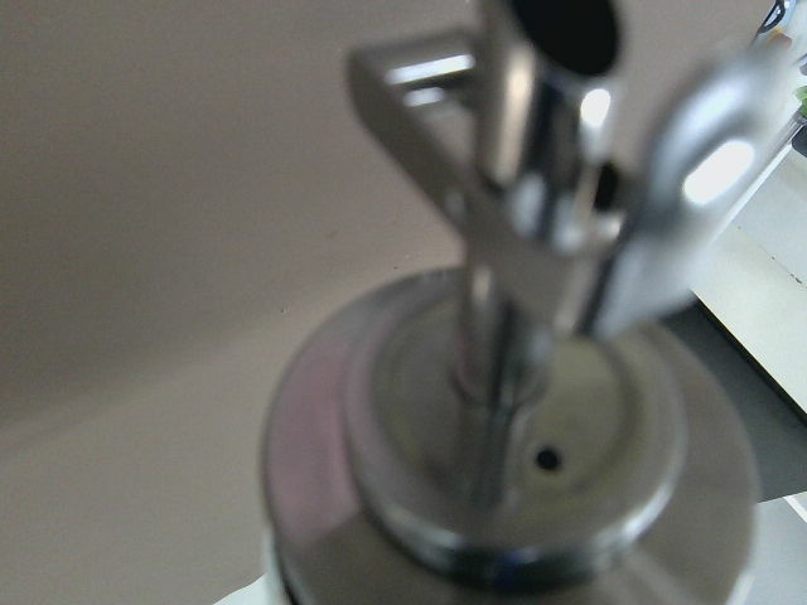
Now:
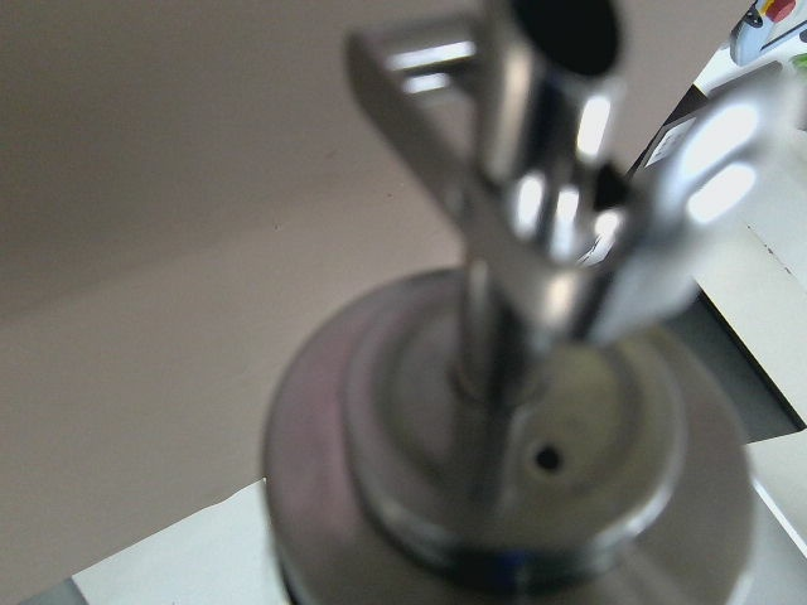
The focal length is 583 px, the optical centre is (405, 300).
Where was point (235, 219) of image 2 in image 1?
[240, 306]
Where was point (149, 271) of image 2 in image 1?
[155, 364]
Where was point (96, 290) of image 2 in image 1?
[102, 388]
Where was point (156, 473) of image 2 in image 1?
[178, 560]
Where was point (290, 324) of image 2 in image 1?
hidden
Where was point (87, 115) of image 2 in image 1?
[81, 221]
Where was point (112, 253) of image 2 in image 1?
[117, 351]
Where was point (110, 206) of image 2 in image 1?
[111, 305]
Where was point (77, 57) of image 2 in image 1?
[67, 168]
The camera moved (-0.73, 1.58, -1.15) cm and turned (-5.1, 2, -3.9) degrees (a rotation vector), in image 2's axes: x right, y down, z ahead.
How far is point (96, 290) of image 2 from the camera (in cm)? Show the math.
In image 1: (102, 388)
Lens distortion: small
With the camera's turn undone = (102, 388) rotated by (5.1, -2, 3.9) degrees = (75, 315)
Parallax in y = 315 − 290 = 25 px
Pixels from centre = 315 − 300 = 15 px
Depth = (focal length × move down − pixels from centre × move ahead) / parallax = (583 × 1.58 − 15 × (-1.15)) / 25 = (921.14 − (-17.25)) / 25 = 938.39 / 25 = 37.5 cm
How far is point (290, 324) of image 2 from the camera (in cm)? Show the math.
In image 1: hidden, so can't triangulate
Depth ≈ 56.9 cm
